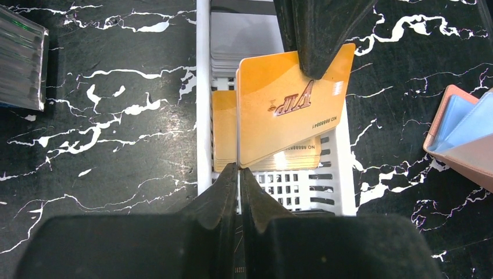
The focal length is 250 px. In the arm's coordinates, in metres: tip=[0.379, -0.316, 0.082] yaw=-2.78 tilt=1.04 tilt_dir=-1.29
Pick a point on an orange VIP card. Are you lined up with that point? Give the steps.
Orange VIP card: pixel (284, 110)
Spot straight below the gripper: (228, 174)
Gap right in the picture ≈ 0.022 m
Gap up in the picture ≈ 0.031 m
Picture right, in the arm's axes = (cos(yaw), sin(yaw)) = (cos(-2.78), sin(-2.78)) = (-0.935, -0.354)
Picture up, in the arm's axes = (-sin(yaw), cos(yaw)) = (0.354, -0.935)
Move = gap right * picture right + gap up * picture up = 0.022 * (-0.935, -0.354) + 0.031 * (0.354, -0.935) = (-0.010, -0.037) m
New position = tip + move = (0.379, -0.316) + (-0.010, -0.037) = (0.369, -0.353) m
Length of the move = sqrt((-0.010)^2 + (-0.037)^2) = 0.038 m
Lined up (within 0.02 m)? 0.038 >= 0.02, so no
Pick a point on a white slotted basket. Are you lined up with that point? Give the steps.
White slotted basket: pixel (202, 116)
Spot straight below the gripper: (228, 174)
Gap right in the picture ≈ -0.022 m
Gap up in the picture ≈ 0.037 m
Picture right, in the arm's axes = (cos(yaw), sin(yaw)) = (cos(-2.78), sin(-2.78)) = (-0.935, -0.354)
Picture up, in the arm's axes = (-sin(yaw), cos(yaw)) = (0.354, -0.935)
Move = gap right * picture right + gap up * picture up = -0.022 * (-0.935, -0.354) + 0.037 * (0.354, -0.935) = (0.034, -0.027) m
New position = tip + move = (0.379, -0.316) + (0.034, -0.027) = (0.413, -0.343) m
Length of the move = sqrt(0.034^2 + (-0.027)^2) = 0.043 m
Lined up (within 0.02 m)? 0.043 >= 0.02, so no
